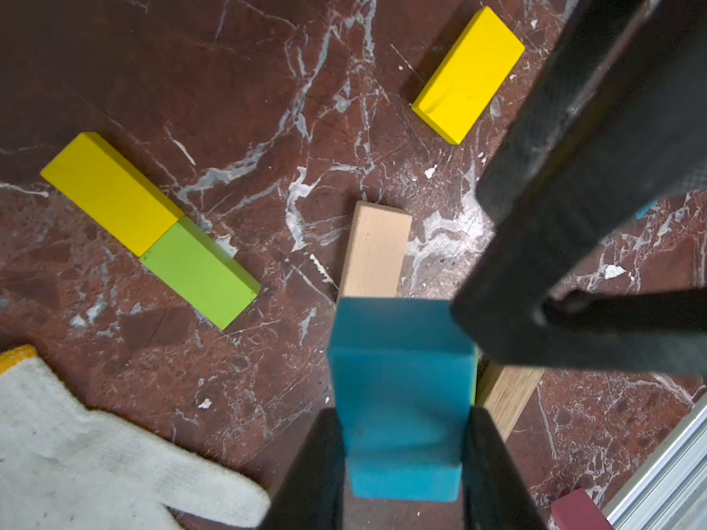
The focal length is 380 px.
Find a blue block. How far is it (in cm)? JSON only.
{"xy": [401, 353], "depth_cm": 7.3}
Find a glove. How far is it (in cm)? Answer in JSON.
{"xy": [29, 474], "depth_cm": 18.4}
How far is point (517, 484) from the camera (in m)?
0.069
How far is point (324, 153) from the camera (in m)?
0.201
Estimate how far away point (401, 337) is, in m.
0.075
